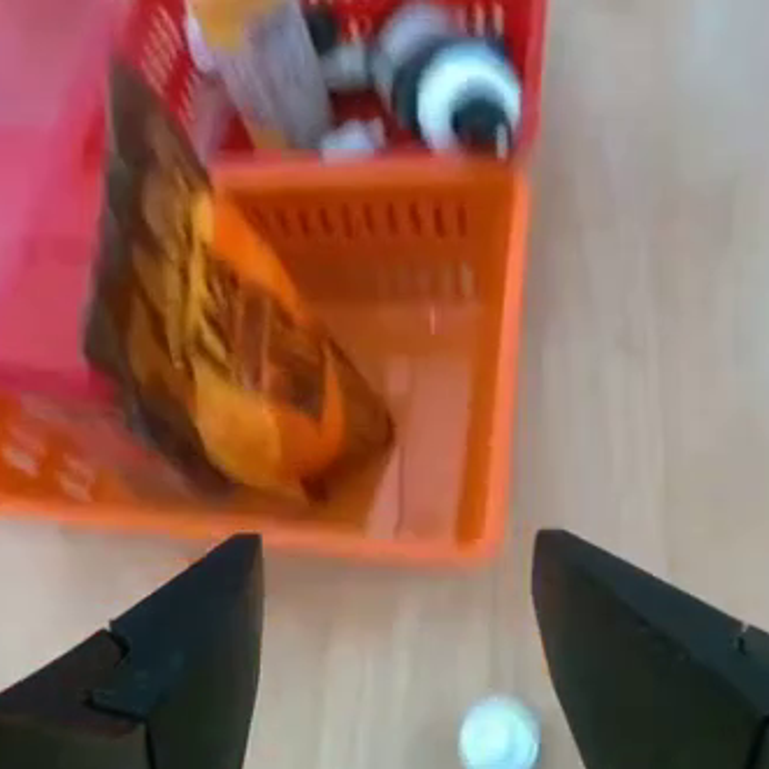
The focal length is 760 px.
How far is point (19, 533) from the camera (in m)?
0.261
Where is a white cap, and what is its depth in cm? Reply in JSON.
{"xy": [500, 728], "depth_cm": 18.6}
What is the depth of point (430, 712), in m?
0.203
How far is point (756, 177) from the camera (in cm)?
24.4
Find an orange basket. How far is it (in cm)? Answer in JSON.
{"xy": [398, 233], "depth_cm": 22.8}
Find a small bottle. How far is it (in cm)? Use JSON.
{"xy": [289, 103], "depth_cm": 26.6}
